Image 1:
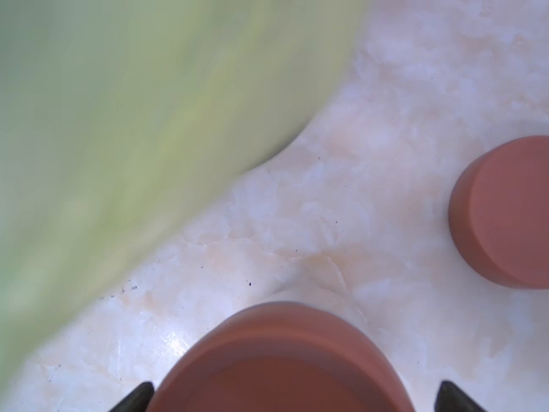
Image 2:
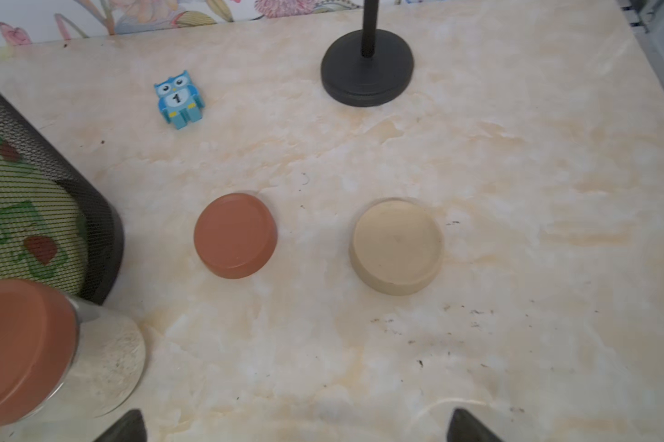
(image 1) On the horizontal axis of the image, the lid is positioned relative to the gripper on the right.
